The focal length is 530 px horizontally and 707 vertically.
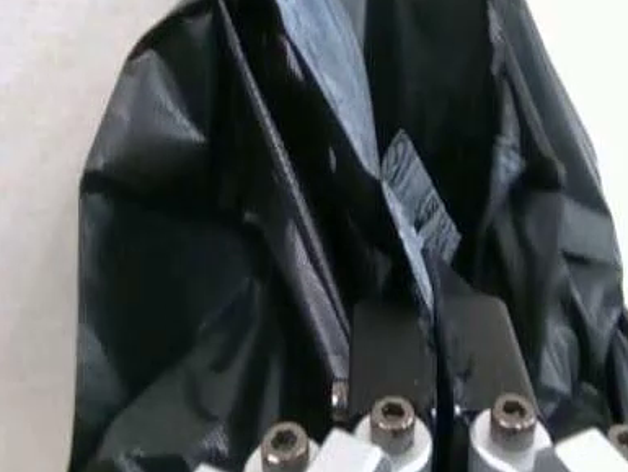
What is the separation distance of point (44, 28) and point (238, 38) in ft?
0.491

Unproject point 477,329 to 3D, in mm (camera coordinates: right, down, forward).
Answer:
(36, 15, 112)

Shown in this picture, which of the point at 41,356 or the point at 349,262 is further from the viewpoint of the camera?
the point at 41,356

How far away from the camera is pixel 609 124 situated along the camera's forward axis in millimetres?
406

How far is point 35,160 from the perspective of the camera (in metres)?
0.284

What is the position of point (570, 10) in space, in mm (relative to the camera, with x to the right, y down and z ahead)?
(178, -117, 355)

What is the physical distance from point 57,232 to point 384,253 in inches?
8.88

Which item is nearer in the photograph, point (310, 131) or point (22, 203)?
point (310, 131)

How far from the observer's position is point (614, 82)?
1.285 ft

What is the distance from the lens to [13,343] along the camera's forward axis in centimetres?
31.5

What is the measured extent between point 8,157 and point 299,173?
193 mm

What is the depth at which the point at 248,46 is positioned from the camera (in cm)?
15.8

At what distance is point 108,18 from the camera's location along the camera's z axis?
271 millimetres

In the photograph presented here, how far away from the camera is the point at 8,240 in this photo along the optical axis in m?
0.294

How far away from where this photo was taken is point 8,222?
29.1cm

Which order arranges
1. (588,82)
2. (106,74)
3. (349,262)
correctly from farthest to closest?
(588,82) → (106,74) → (349,262)

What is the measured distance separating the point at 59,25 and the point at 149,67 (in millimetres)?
127

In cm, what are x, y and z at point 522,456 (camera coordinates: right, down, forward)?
(3.5, 2.8, 8.4)

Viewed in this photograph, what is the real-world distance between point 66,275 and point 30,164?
51 mm

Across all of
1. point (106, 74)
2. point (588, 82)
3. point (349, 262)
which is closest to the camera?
point (349, 262)

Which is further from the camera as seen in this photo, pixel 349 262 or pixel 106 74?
pixel 106 74

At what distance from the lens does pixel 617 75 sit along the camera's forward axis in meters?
0.391
